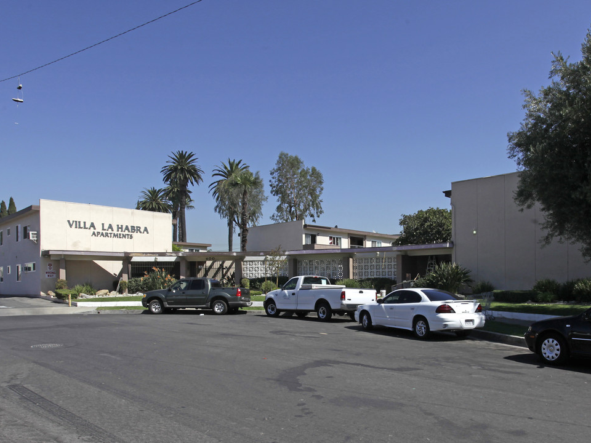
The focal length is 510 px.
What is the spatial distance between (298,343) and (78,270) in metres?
29.9

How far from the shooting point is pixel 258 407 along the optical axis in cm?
664

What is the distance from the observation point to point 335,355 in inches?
416

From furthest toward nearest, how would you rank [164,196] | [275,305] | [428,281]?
[164,196] → [428,281] → [275,305]

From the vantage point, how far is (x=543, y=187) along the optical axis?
13.6 meters

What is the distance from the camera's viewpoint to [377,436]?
5.40 metres

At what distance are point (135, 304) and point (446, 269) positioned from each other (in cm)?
1654

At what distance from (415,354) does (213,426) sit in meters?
6.17

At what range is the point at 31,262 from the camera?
37309 millimetres

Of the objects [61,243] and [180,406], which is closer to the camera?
[180,406]

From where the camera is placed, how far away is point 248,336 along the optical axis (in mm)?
13878

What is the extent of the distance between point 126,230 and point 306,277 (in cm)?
2456

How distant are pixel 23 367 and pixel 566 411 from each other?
9.04 metres

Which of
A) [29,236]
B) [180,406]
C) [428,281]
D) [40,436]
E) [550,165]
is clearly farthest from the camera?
[29,236]

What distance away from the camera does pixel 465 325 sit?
1325cm

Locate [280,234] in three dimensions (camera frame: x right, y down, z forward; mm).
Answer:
(-1221, 1068, 43440)

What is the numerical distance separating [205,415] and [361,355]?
510cm

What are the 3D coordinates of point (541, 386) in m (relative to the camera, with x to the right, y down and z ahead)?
(3.87, 2.60, 7.77)

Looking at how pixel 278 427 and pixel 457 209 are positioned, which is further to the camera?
pixel 457 209

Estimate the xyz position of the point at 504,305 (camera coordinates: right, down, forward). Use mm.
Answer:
(8314, 3346, 19735)

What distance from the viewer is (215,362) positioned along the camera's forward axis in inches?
390

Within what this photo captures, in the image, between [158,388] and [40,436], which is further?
[158,388]

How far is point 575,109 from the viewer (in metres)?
12.4
